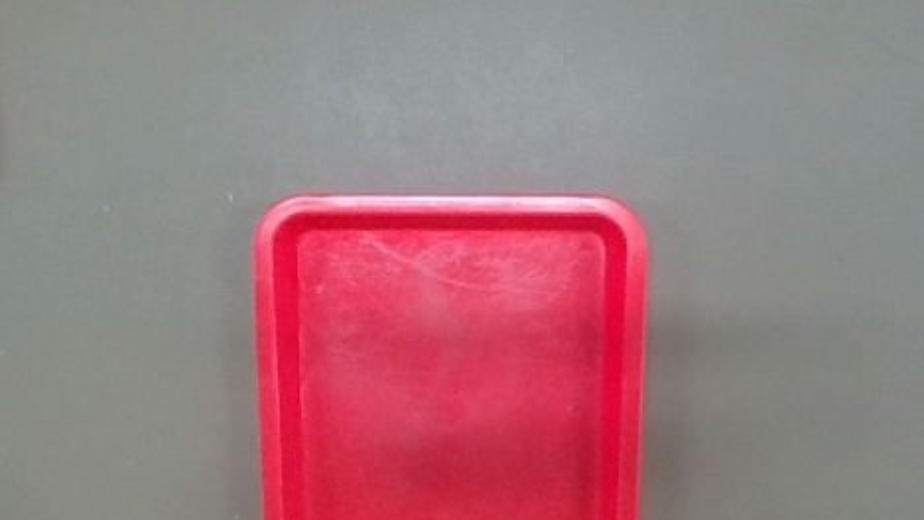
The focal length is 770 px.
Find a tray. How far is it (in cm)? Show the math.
Location: (454, 339)
Endpoints: (261, 426), (639, 426)
Apparent size = 639 - 261 = 378 px
Real size ≈ 26.6 cm
Depth = focal length × real size / apparent size = 770 × 26.6 / 378 = 54.2 cm
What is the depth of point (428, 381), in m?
0.556
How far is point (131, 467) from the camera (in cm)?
57.3
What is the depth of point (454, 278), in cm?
54.4
